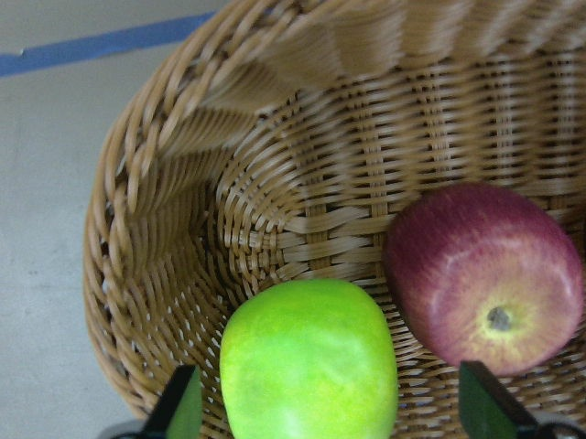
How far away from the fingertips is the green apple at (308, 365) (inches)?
0.3
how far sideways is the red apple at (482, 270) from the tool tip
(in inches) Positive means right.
+2.3
